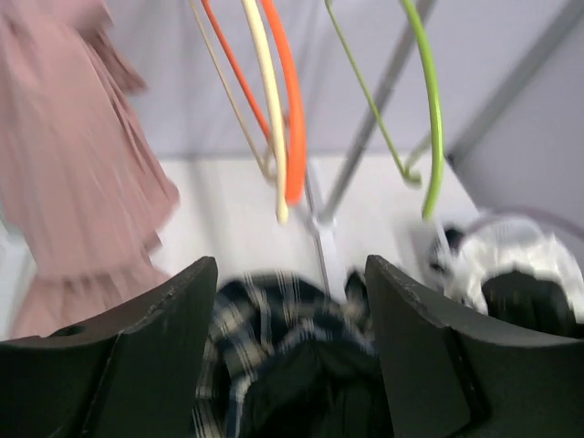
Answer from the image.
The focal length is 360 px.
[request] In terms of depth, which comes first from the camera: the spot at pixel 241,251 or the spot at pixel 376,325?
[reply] The spot at pixel 376,325.
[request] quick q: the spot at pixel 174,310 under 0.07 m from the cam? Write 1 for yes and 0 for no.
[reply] 0
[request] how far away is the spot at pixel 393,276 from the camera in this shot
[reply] 0.114 m.
